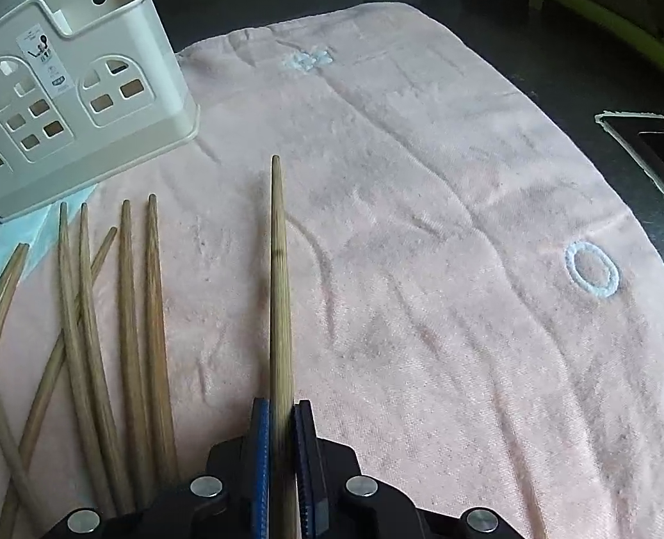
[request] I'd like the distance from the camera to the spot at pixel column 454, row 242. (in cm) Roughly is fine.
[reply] 16
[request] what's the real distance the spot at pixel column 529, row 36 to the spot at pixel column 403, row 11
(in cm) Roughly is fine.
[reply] 15
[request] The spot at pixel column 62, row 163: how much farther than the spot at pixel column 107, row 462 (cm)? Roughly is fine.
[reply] 11
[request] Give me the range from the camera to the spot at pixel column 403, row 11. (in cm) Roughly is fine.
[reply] 37
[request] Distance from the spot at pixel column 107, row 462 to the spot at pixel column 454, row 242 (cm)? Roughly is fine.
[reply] 17
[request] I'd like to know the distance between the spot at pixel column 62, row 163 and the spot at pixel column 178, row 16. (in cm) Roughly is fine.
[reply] 64
